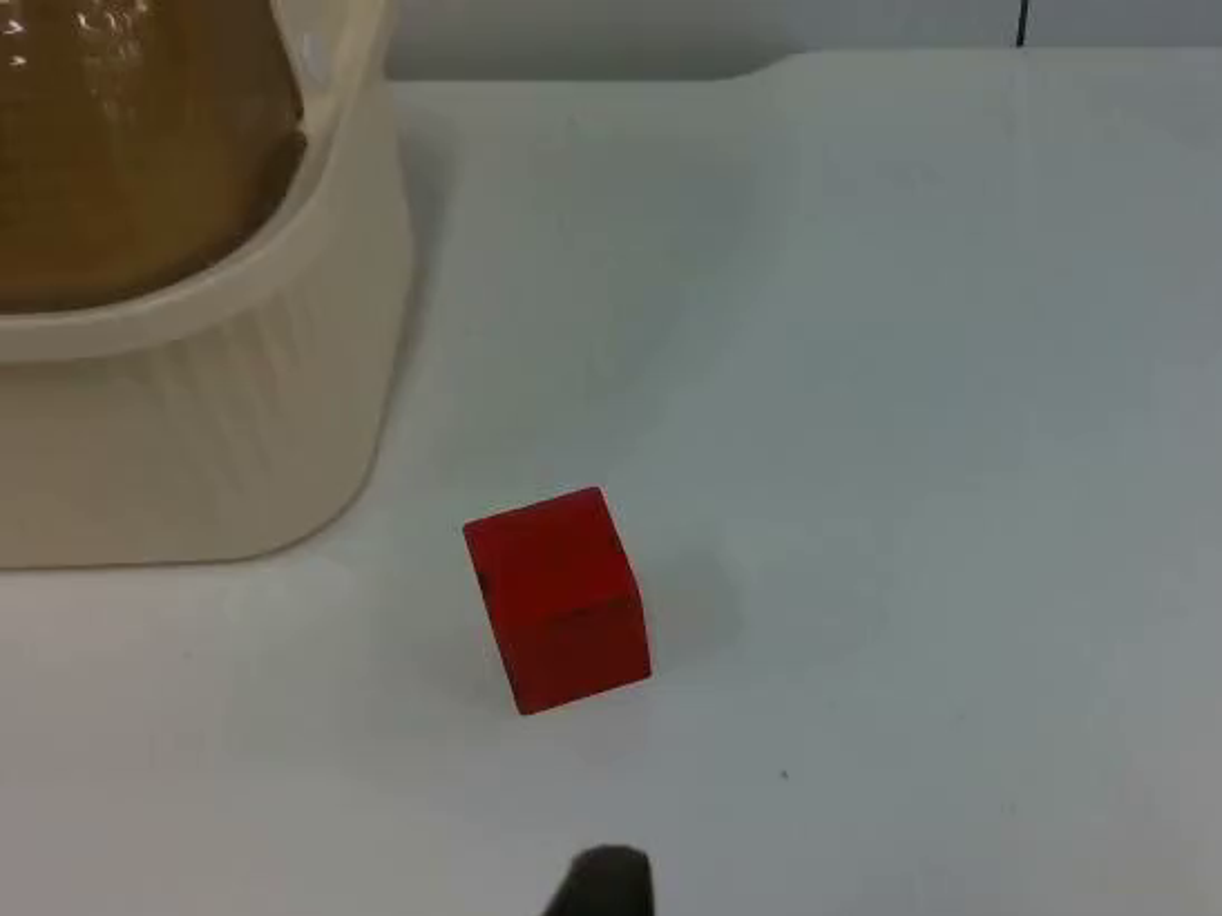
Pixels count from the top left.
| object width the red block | 1.9 in |
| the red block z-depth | 17.2 in |
